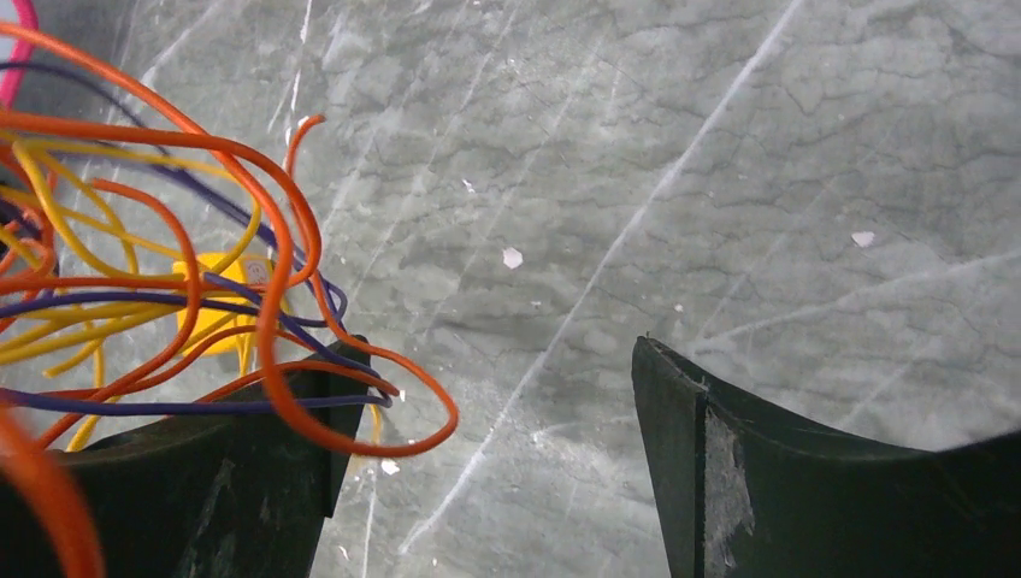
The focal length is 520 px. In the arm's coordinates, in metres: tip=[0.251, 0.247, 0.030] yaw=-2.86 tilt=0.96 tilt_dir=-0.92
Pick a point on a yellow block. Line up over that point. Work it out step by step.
Yellow block: at (249, 271)
Spot straight below the gripper: (534, 344)
Gap right in the picture ≈ -0.131 m
Gap up in the picture ≈ 0.025 m
Picture right, in the arm's axes = (cos(yaw), sin(yaw)) = (cos(-2.86), sin(-2.86)) = (-0.961, -0.278)
Picture up, in the arm's axes = (-sin(yaw), cos(yaw)) = (0.278, -0.961)
Move = gap right · picture right + gap up · picture up = -0.131 · (-0.961, -0.278) + 0.025 · (0.278, -0.961) = (0.133, 0.012) m
Target = tip + move = (0.251, 0.247) + (0.133, 0.012) = (0.384, 0.259) m
Length of the move = √(0.133² + 0.012²) = 0.134 m
Lined up before moving (within 0.02 m)? 0.134 ≥ 0.02, so no
